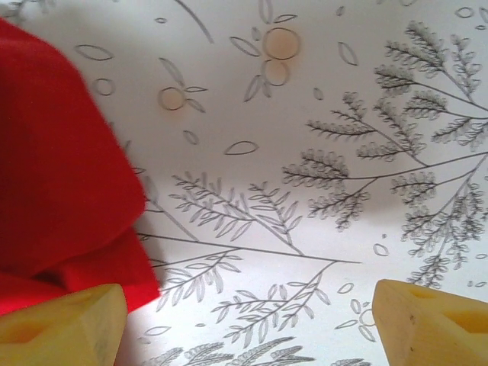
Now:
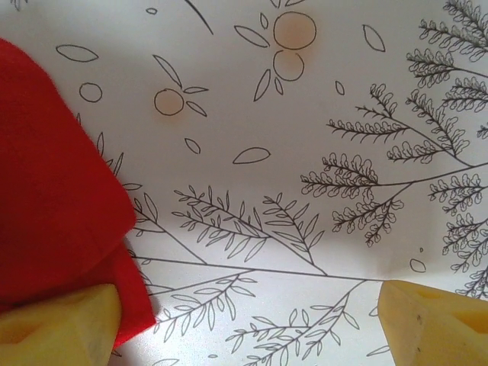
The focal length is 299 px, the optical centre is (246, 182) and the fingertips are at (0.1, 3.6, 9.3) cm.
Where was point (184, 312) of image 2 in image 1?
[177, 284]
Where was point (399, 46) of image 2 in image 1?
[369, 62]
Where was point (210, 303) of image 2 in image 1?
[200, 277]
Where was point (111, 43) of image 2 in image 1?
[124, 46]
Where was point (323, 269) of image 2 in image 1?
[300, 250]
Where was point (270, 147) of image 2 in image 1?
[257, 141]
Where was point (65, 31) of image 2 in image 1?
[85, 33]
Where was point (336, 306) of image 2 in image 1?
[310, 283]
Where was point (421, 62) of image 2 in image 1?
[386, 75]
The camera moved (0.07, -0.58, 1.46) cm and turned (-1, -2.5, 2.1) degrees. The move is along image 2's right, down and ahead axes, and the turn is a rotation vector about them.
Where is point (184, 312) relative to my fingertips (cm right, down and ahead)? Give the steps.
In image 1: (177, 284)
Lens distortion: small
Without the rotation = (177, 284) rotated by (1, 2.5, -2.1) degrees = (195, 280)
Parallax in y = 280 - 312 = -32 px
Pixels from centre = 280 - 182 = 98 px
Depth = (focal length * move down - pixels from centre * move ahead) / parallax = (299 * (-0.58) - 98 * 1.46) / (-32) = (-173.42 - 143.08) / (-32) = -316.5 / (-32) = 9.9 cm
Right of the camera = (x - centre x) * depth / focal length = (184 - 246) * 9.9 / 299 = -2.1 cm
Down from the camera = (y - centre y) * depth / focal length = (312 - 182) * 9.9 / 299 = 4.3 cm
Offset = (right, down, depth) - fingertips = (-2.1, 4.3, 9.9) - (0.1, 3.6, 9.3) = (-2.2, 0.7, 0.6) cm
Between the fingers? maybe
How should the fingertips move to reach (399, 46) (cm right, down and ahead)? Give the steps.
In image 1: (369, 62)
Lens distortion: small, but the shift is too small to rely on once the turn is undone
Depth by eye: about 9.0 cm
Right of the camera = (x - centre x) * depth / focal length = (399 - 246) * 9.0 / 299 = 4.6 cm
Down from the camera = (y - centre y) * depth / focal length = (46 - 182) * 9.0 / 299 = -4.1 cm
Offset = (right, down, depth) - fingertips = (4.6, -4.1, 9.0) - (0.1, 3.6, 9.3) = (4.5, -7.7, -0.3) cm
Between the fingers? no
